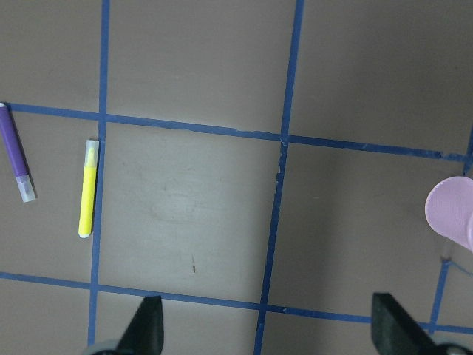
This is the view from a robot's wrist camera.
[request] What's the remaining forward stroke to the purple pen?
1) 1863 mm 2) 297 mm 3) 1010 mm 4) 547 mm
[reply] 2)
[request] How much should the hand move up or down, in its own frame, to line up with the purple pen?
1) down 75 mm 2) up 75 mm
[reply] 2)
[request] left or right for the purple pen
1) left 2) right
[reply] 1)
